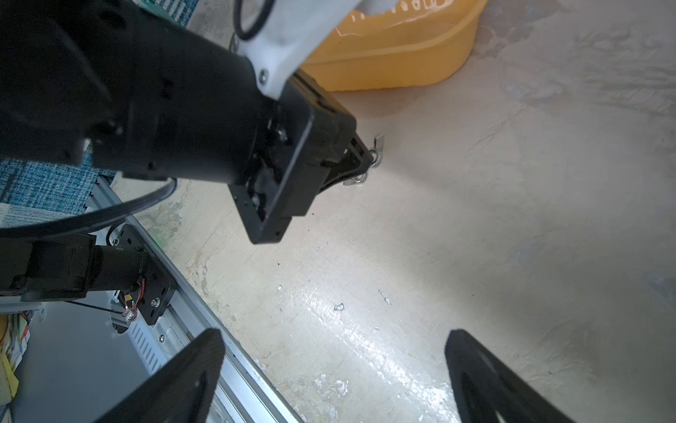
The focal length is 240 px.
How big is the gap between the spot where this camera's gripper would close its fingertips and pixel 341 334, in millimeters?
161

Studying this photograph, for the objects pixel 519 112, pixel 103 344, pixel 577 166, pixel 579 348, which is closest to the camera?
pixel 579 348

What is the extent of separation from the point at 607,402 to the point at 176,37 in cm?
30.5

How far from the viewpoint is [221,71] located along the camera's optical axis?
0.095 metres

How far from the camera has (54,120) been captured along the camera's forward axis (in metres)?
0.073

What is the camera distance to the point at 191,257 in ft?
1.200

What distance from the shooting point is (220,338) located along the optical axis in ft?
0.315

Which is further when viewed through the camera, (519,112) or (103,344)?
(103,344)

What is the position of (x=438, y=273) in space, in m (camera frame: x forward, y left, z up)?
(0.216, -0.096, -0.054)

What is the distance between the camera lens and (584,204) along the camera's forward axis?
0.599 feet

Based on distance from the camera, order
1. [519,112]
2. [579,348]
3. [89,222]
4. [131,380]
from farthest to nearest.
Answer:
[131,380] → [519,112] → [579,348] → [89,222]

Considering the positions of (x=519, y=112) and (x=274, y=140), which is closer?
(x=274, y=140)

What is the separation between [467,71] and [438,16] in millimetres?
78

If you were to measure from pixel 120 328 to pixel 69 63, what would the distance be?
0.487 meters

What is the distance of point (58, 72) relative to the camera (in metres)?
0.067

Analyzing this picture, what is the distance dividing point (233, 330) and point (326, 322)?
0.133 m

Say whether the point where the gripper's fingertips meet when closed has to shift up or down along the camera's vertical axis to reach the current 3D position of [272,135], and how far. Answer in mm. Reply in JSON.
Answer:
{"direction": "up", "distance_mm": 83}

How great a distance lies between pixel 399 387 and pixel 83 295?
0.415 meters

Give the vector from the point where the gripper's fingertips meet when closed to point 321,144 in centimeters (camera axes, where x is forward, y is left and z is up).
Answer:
(0.9, 0.6, 7.7)

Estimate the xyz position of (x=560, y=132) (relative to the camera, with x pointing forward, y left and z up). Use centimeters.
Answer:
(19.8, -19.1, 6.0)

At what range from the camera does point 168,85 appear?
0.280 ft

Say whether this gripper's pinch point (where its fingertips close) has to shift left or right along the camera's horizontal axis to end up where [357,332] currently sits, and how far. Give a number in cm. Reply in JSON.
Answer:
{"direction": "right", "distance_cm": 2.3}

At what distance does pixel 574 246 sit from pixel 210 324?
0.392 m

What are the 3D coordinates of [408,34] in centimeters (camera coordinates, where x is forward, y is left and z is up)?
(27.9, -8.9, 19.1)

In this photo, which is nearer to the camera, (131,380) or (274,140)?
(274,140)

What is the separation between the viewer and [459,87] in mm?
243

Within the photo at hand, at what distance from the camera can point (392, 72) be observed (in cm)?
23.5
